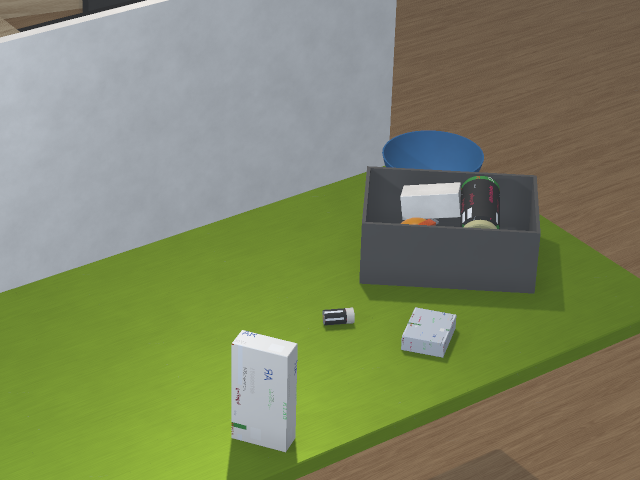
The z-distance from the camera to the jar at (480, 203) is 3.20 m.
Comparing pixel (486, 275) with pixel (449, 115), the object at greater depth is pixel (449, 115).
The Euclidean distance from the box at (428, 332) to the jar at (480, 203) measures 0.29 m.
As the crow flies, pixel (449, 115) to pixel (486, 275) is 2.18 m.
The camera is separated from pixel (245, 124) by 3.53 m.
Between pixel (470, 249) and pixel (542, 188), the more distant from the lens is pixel (542, 188).
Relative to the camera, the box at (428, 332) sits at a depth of 3.03 m.
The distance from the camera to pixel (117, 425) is 2.84 m.
